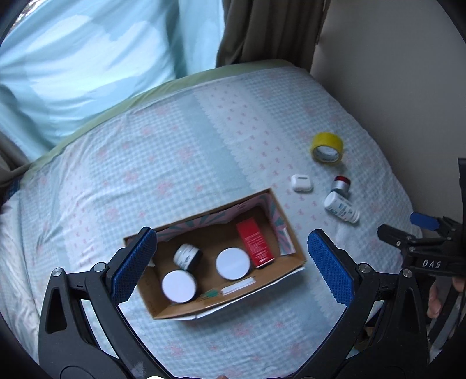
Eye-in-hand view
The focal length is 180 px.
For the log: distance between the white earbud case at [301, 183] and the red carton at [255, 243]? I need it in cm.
20.0
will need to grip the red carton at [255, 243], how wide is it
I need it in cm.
4.5
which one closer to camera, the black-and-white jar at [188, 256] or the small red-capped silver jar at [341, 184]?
black-and-white jar
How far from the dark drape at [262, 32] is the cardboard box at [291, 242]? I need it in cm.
77.9
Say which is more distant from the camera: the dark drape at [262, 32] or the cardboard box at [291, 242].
dark drape
